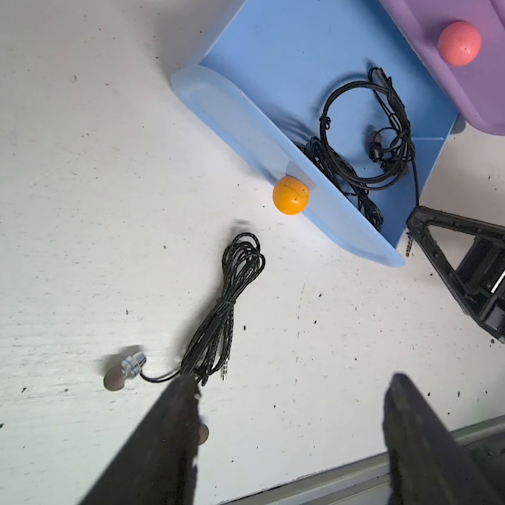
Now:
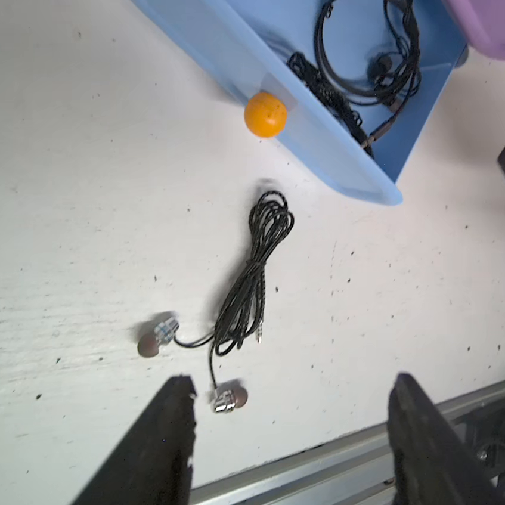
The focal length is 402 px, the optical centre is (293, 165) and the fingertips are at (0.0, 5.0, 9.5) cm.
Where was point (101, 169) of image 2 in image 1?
[85, 204]
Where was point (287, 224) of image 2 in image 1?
[258, 265]
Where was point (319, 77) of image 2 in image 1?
[325, 154]
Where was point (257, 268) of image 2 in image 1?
[227, 306]
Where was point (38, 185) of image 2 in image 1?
[22, 217]
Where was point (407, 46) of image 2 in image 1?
[398, 121]
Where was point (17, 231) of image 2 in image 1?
out of view
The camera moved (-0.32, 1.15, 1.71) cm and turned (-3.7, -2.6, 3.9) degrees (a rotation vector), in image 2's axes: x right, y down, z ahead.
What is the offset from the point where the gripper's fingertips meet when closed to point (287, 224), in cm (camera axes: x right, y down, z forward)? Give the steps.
Match in image 1: (258, 265)
Lens distortion: small, but non-square pixels can throw off triangulation
Depth ≈ 26.2 cm
Right of the camera ≈ -0.4 cm
Down from the camera ≈ 3.6 cm
Offset = (right, down, depth) - fingertips = (-0.4, 3.6, 26.2) - (0.0, 5.0, 9.5) = (-0.4, -1.4, 16.7) cm
Between the fingers? no
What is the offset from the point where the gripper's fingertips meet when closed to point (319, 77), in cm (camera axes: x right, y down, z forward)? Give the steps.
Match in image 1: (325, 154)
Lens distortion: small, but non-square pixels can throw off triangulation
Depth ≈ 27.3 cm
Right of the camera ≈ 1.7 cm
Down from the camera ≈ -5.6 cm
Offset = (right, down, depth) - fingertips = (1.7, -5.6, 27.3) - (0.0, 5.0, 9.5) = (1.7, -10.6, 17.8) cm
Between the fingers? no
